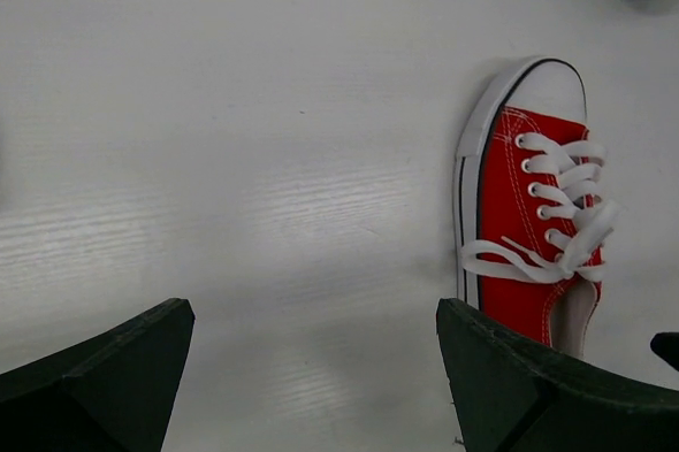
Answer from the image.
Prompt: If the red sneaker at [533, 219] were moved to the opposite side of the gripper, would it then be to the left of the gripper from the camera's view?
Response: yes

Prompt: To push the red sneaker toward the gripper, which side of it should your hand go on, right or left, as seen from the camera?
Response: right

